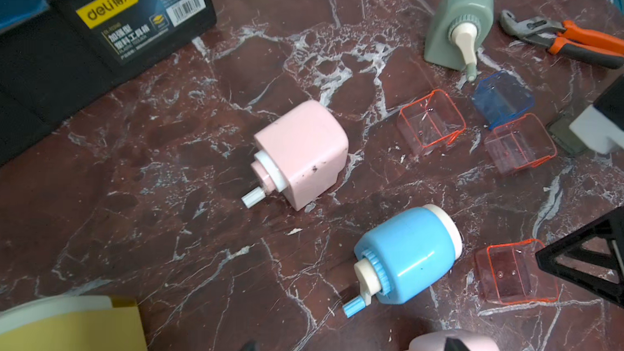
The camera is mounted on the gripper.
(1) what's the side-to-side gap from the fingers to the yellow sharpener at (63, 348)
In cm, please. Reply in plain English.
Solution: The left/right displacement of the yellow sharpener at (63, 348) relative to the tool tip is 16.7 cm to the left.
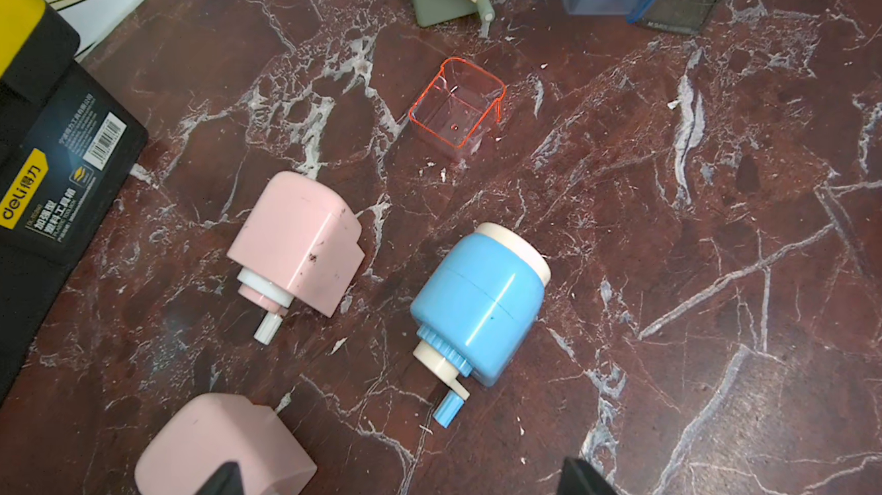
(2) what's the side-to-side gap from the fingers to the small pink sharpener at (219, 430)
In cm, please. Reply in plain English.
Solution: The left/right displacement of the small pink sharpener at (219, 430) relative to the tool tip is 9.4 cm to the left.
